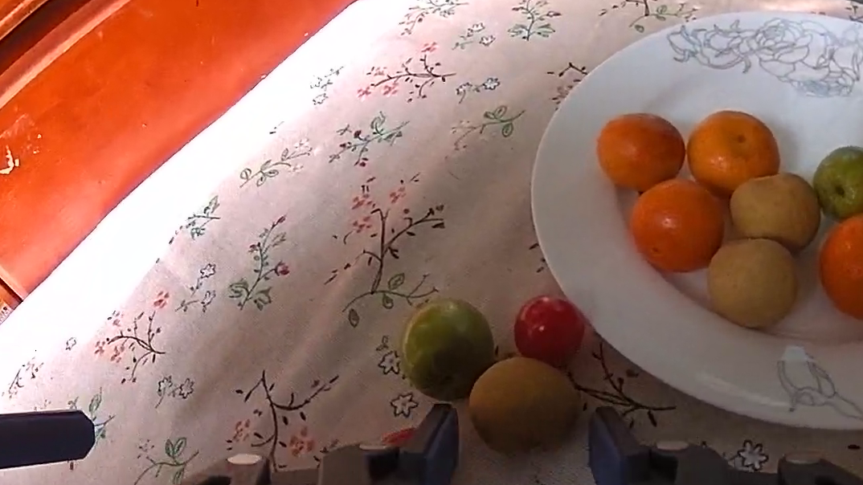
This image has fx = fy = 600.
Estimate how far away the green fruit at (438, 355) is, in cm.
18.4
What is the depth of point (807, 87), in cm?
22.9
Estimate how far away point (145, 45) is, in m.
0.30
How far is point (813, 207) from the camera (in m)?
0.17
